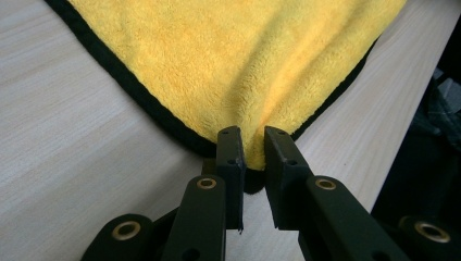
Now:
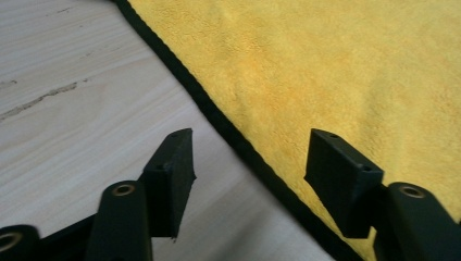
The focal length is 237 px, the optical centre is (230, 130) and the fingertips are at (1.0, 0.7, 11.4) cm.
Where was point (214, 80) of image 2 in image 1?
[95, 8]
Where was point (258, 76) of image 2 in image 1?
[150, 10]
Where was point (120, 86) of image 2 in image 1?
out of view
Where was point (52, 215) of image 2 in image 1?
out of view
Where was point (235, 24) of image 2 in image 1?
out of view
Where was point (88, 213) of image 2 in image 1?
out of view
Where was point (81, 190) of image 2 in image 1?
out of view
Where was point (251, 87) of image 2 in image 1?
[141, 20]
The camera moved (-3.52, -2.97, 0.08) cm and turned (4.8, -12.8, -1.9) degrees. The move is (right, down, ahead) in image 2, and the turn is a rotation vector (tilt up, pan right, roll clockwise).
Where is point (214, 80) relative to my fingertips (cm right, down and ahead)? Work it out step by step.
Same point in image 1: (95, 8)
Lens distortion: small
Corrected for the turn = (95, 8) rotated by (-4.8, 12.8, 1.9) degrees = (165, 39)
Parallax in x = 165 − 214 = -49 px
Pixels from centre = 165 − 230 = -65 px
Depth = (focal length × move right − pixels from centre × move ahead) / parallax = (237 × (-3.52) − (-65) × 0.08) / (-49) = (-834.24 − (-5.2)) / (-49) = -829.04 / (-49) = 16.9 cm
Right of the camera = (x − centre x) × depth / focal length = (214 − 230) × 16.9 / 237 = -1.1 cm
Down from the camera = (y − centre y) × depth / focal length = (80 − 130) × 16.9 / 237 = -3.6 cm
From the fingertips = (right, down, depth) − fingertips = (-1.1, -3.6, 16.9) − (1.0, 0.7, 11.4) = (-2.1, -4.3, 5.5) cm
Between the fingers? no
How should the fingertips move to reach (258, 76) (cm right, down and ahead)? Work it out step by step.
Same point in image 1: (150, 10)
Lens distortion: small
Corrected for the turn = (150, 10) rotated by (-4.8, 12.8, 1.9) degrees = (211, 37)
Parallax in x = 211 − 258 = -47 px
Pixels from centre = 211 − 230 = -19 px
Depth = (focal length × move right − pixels from centre × move ahead) / parallax = (237 × (-3.52) − (-19) × 0.08) / (-47) = (-834.24 − (-1.52)) / (-47) = -832.72 / (-47) = 17.7 cm
Right of the camera = (x − centre x) × depth / focal length = (258 − 230) × 17.7 / 237 = 2.1 cm
Down from the camera = (y − centre y) × depth / focal length = (76 − 130) × 17.7 / 237 = -4.0 cm
From the fingertips = (right, down, depth) − fingertips = (2.1, -4.0, 17.7) − (1.0, 0.7, 11.4) = (1.1, -4.7, 6.3) cm
Between the fingers? no
